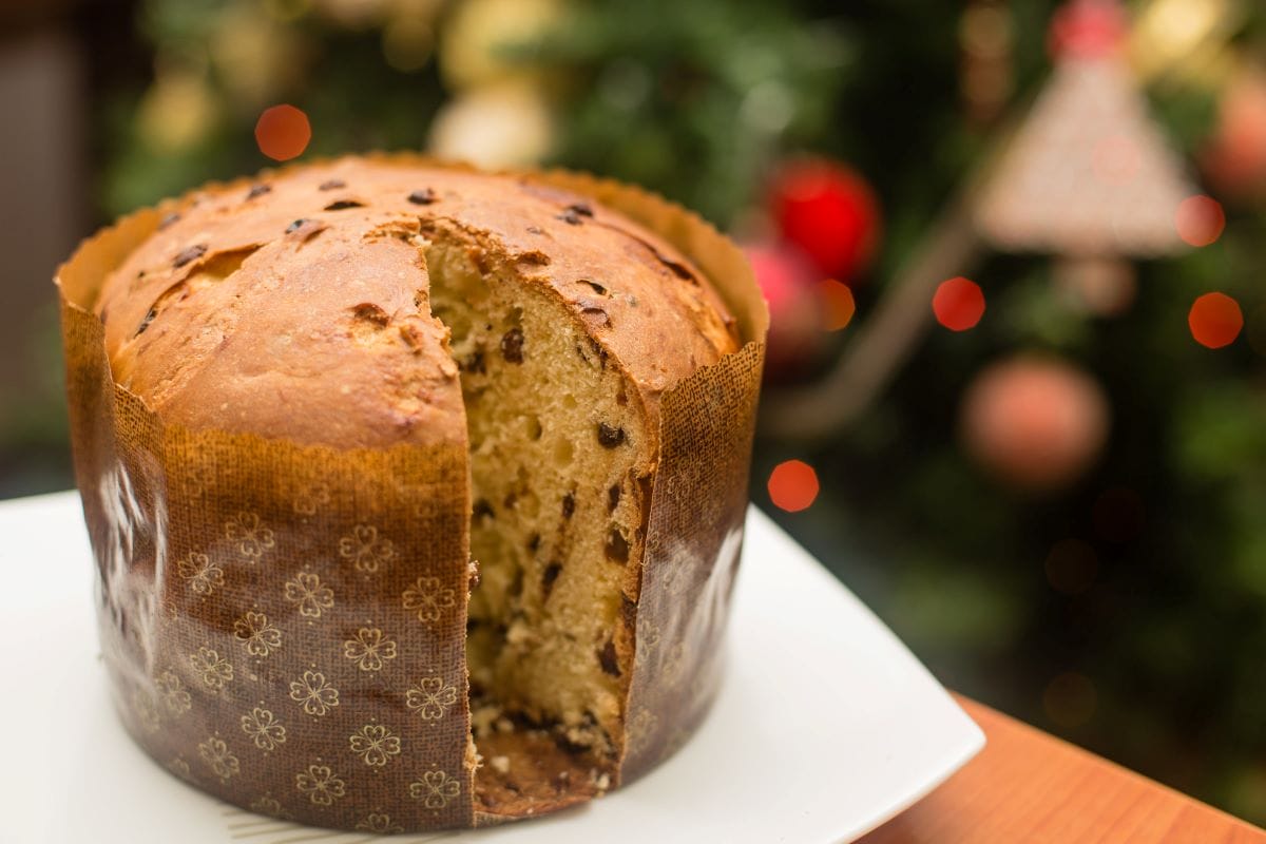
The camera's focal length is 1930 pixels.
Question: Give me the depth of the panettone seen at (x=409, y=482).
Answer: Its depth is about 19.0 inches.

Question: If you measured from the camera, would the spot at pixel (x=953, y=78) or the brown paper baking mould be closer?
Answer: The brown paper baking mould.

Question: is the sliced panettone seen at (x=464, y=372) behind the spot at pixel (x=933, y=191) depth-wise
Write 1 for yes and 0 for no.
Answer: 0

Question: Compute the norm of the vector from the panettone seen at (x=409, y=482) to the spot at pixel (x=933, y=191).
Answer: Straight line: 13.8 inches.

